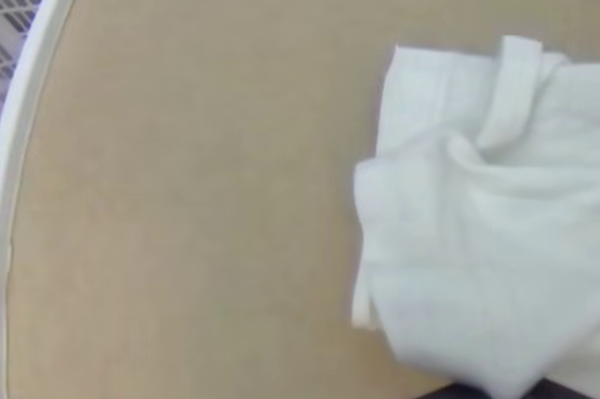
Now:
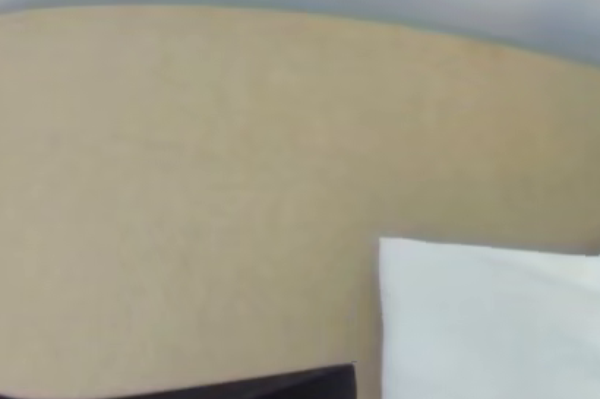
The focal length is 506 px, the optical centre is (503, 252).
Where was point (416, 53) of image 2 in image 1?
out of view
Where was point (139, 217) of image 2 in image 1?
out of view
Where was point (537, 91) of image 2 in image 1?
out of view
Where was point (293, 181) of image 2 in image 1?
out of view
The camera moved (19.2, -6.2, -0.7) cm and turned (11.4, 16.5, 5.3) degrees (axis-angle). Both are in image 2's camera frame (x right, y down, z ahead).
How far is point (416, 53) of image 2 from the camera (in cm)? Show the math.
Same point in image 1: out of view, so can't triangulate
Estimated depth ≈ 42.6 cm
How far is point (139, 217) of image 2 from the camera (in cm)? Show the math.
Same point in image 1: out of view, so can't triangulate
Estimated depth ≈ 27.4 cm
